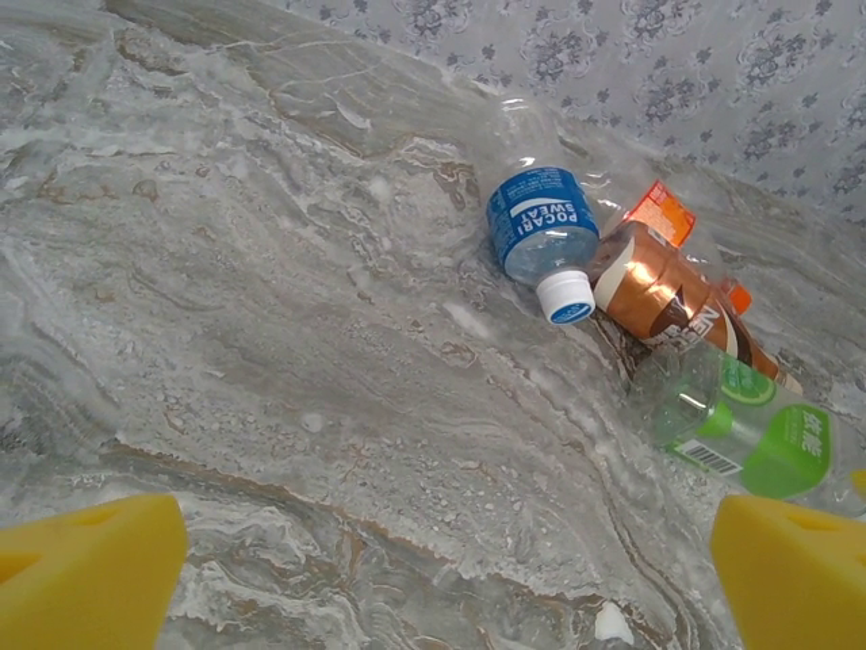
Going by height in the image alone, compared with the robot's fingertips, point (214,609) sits lower.
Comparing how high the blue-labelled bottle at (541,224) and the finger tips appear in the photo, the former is higher.
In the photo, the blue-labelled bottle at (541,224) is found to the right of the gripper.
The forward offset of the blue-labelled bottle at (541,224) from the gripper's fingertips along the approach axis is 0.237m.
